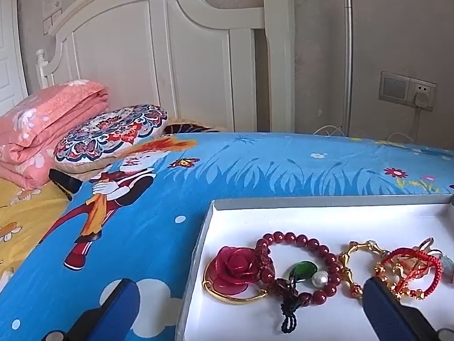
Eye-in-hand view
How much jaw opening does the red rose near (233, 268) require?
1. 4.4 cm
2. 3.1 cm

1

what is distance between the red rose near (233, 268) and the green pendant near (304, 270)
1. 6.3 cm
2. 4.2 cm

1

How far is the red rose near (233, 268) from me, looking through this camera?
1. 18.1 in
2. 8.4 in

2

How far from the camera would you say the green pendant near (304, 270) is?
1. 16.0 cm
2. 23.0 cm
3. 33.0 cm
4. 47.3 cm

2

